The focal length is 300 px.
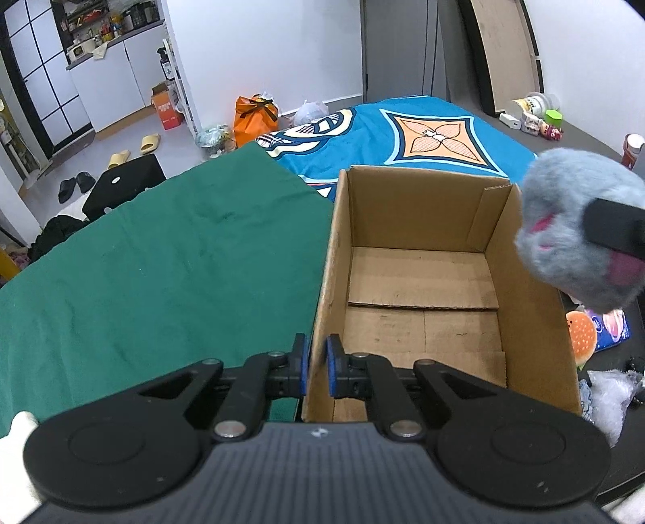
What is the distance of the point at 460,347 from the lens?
221 millimetres

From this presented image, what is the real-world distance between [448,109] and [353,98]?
119.1cm

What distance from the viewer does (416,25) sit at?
917 millimetres

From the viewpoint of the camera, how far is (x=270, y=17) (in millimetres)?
983

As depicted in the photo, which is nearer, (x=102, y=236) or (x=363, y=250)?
(x=363, y=250)

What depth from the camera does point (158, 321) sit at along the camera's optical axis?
0.942 ft

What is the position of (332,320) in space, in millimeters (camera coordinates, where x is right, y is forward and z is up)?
(9, 182, -31)

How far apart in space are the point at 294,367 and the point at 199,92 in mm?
1416

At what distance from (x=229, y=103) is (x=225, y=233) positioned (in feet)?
3.84

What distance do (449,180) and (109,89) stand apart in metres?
2.60

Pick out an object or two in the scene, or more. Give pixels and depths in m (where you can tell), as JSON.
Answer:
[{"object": "green cloth", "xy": [153, 258], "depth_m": 0.345}, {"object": "wrapped pack", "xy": [612, 328]}, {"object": "blue patterned blanket", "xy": [404, 137], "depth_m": 0.449}, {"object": "burger plush", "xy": [580, 338]}, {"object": "open cardboard box", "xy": [423, 282], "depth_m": 0.264}]

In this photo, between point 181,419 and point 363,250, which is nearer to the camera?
point 181,419

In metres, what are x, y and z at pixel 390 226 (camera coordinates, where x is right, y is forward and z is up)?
(0.068, 0.276, 0.040)

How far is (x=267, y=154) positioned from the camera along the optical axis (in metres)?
0.45

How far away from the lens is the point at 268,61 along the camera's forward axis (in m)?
1.15

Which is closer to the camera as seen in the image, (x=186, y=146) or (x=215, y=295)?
(x=215, y=295)

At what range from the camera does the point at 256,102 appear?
1120 millimetres

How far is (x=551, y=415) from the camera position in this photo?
5.1 centimetres
